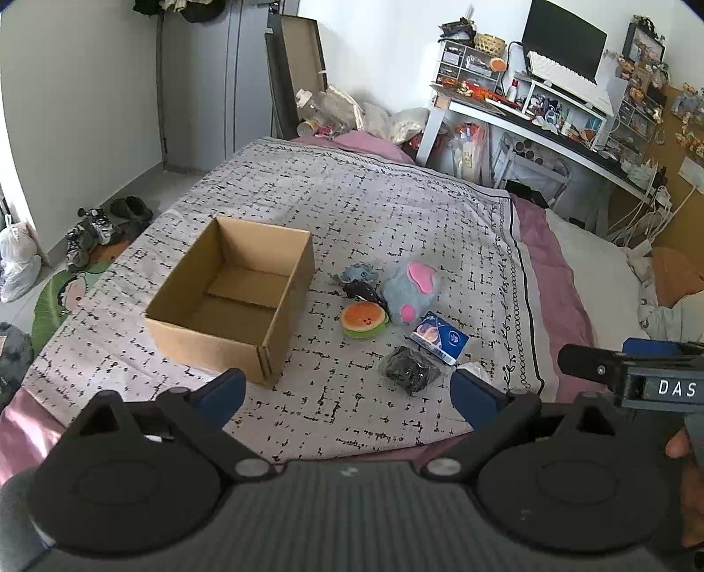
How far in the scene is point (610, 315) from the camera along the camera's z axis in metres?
0.574

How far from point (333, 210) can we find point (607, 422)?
0.640 meters

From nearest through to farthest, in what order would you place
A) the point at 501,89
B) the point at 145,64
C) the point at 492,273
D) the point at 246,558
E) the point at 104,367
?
1. the point at 246,558
2. the point at 104,367
3. the point at 492,273
4. the point at 501,89
5. the point at 145,64

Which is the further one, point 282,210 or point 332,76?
point 332,76

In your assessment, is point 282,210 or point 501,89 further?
point 501,89

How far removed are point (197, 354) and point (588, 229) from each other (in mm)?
1632

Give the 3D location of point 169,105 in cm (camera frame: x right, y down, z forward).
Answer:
(-96.9, -101.6, 136.8)

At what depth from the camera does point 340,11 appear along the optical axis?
3.122 feet

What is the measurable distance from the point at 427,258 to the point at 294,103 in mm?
760

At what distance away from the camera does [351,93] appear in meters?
1.203

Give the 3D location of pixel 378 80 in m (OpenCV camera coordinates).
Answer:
(0.123, -0.871, 1.137)

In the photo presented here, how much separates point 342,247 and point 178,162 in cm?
156.8

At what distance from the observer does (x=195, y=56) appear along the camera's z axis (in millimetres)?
1158

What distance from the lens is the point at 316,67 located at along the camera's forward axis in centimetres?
112.2

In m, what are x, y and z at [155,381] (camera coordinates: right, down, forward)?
(-0.248, 0.114, 0.359)

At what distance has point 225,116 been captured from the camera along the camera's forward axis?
1.377 metres

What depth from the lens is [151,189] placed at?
147.1cm

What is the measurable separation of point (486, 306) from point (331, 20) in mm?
1261

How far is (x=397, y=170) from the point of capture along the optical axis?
2.740 feet

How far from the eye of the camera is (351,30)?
1005 millimetres

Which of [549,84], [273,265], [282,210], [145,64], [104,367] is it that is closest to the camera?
[104,367]

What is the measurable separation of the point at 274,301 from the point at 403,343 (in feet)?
0.628
